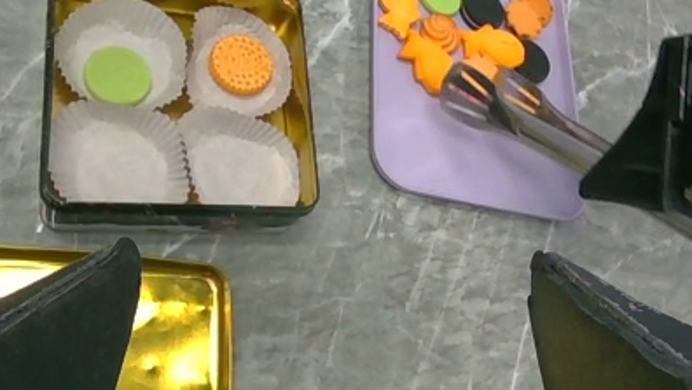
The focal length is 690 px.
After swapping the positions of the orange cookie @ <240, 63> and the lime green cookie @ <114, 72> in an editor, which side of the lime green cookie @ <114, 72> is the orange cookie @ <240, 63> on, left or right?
left

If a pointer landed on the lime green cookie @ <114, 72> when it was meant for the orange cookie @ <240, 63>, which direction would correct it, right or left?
right

